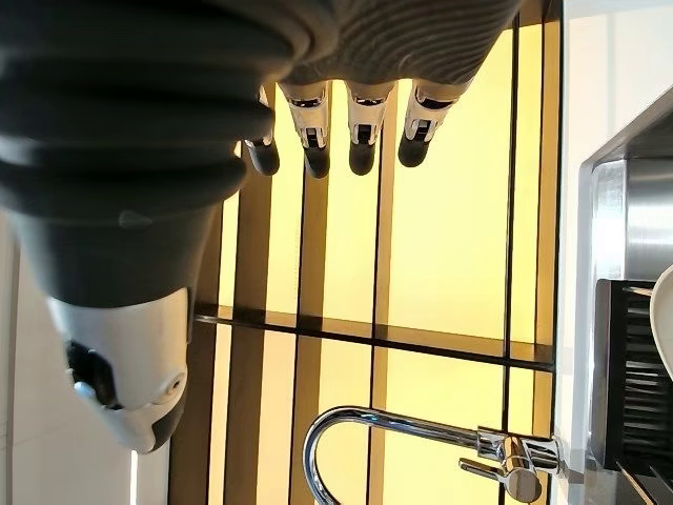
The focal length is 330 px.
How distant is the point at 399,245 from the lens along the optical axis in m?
0.777

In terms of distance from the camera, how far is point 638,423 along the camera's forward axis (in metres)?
0.359

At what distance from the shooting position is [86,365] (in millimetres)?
66

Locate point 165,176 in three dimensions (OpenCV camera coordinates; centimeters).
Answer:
(-2.5, -1.5, 5.4)

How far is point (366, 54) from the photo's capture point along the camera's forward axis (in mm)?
79

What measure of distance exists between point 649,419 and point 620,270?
0.165 m

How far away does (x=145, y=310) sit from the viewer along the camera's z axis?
0.209 feet

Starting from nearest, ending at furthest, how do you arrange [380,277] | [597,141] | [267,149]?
1. [267,149]
2. [597,141]
3. [380,277]

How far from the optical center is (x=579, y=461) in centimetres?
40.4

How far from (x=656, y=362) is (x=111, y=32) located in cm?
52.0

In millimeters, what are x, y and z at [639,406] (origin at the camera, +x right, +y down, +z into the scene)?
(349, 152, 360)

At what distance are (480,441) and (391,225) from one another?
18.57 inches

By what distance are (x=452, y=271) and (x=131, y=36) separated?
76.1 cm

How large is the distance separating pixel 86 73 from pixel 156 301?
0.038 metres

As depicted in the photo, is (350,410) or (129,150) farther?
(350,410)

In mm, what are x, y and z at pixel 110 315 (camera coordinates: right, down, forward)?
(-38, 9, 61)

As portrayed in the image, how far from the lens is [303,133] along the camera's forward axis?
0.515 ft

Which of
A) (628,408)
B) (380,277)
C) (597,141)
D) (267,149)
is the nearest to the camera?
(267,149)

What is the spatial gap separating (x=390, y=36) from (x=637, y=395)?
479 millimetres

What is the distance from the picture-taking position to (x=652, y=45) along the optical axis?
16.71 inches

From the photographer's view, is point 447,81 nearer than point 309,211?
Yes

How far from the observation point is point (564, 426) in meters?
0.445

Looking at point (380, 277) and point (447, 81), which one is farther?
point (380, 277)
